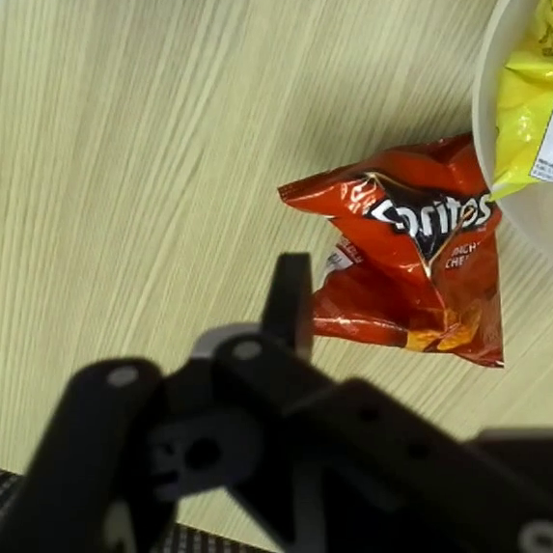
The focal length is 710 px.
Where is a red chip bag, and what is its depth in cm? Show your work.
Pixel: (407, 295)
Edges: (376, 154), (429, 351)
Size in the image = √((429 - 376)² + (351 - 154)²) = 204 px
Actual size ≈ 10.3 cm
Distance from the camera = focal length · actual size / size in the image = 710 · 10.3 / 204 = 35.8 cm
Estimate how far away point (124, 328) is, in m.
0.512
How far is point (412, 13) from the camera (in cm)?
34.4
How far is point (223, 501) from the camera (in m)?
0.644
